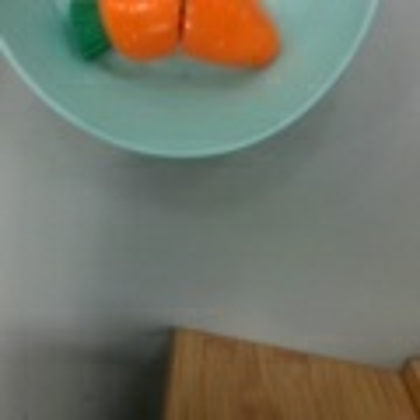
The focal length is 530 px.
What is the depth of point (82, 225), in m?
0.265
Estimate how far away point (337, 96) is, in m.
0.235
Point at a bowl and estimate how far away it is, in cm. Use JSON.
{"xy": [176, 106], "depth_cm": 21.6}
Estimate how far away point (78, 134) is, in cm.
24.4
